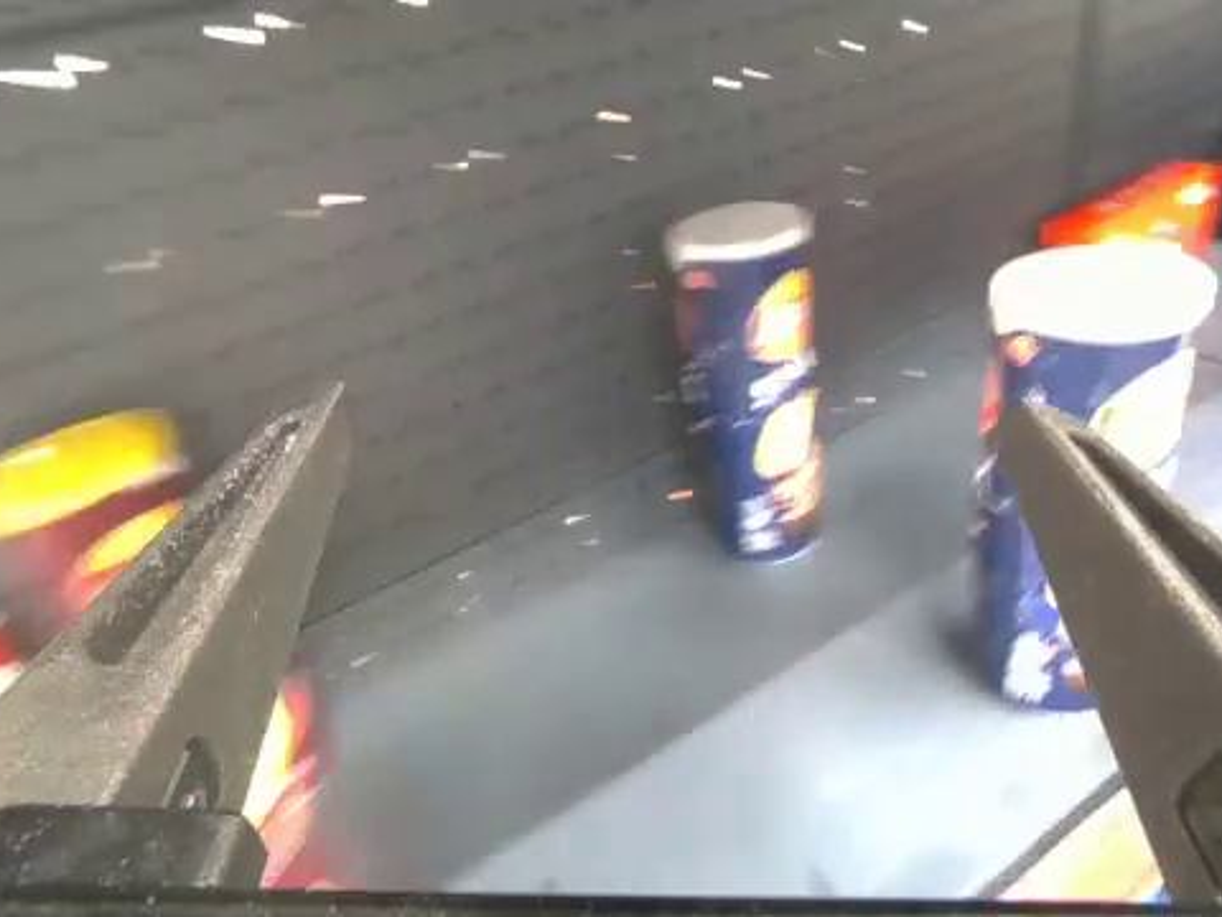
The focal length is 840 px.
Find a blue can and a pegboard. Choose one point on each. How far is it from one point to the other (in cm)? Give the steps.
Blue can: at (739, 250), depth ≈ 41.5 cm
Pegboard: at (360, 199), depth ≈ 39.5 cm
Offset in the image plane ≈ 18.4 cm
Depth offset = 41.5 − 39.5 = 2.0 cm
Straight-line distance = √(offset in the image plane² + depth offset²) = √(18.4² + 2.0²) = 18.5 cm
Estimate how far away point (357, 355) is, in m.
0.42
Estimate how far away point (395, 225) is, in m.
0.41
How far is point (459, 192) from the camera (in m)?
0.42
